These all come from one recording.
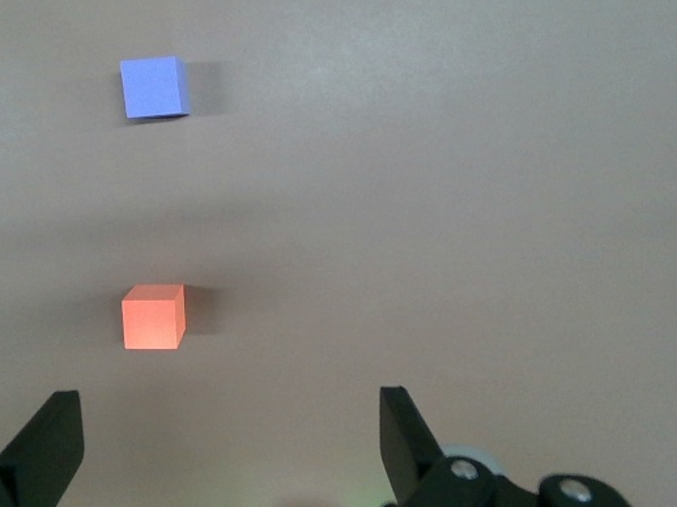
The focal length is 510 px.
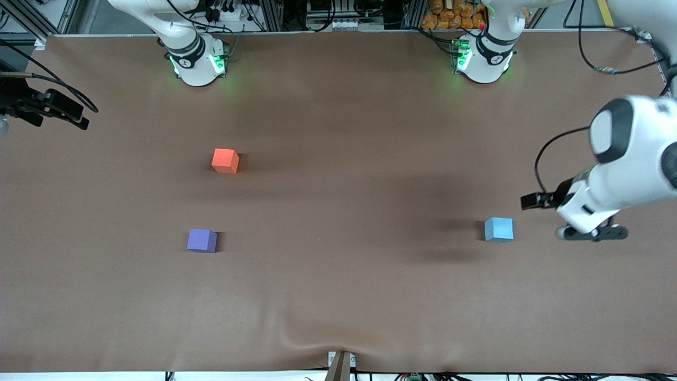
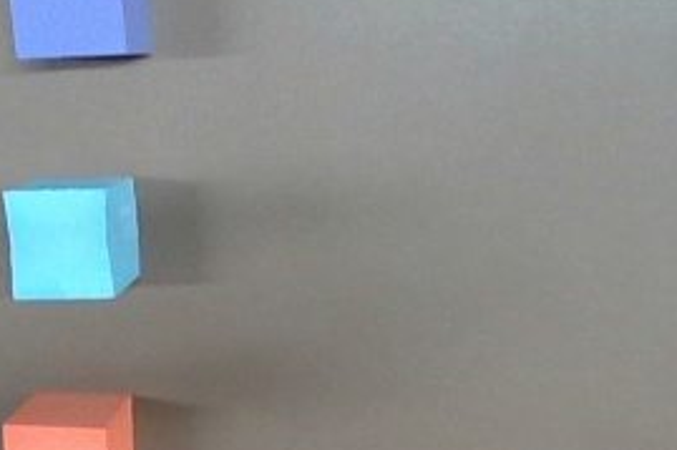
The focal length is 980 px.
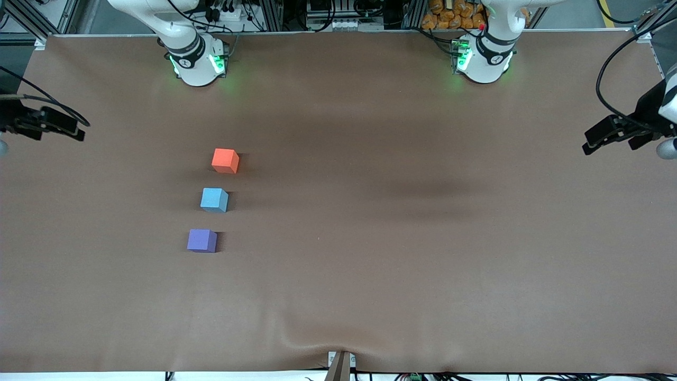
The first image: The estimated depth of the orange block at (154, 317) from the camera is 583 millimetres.
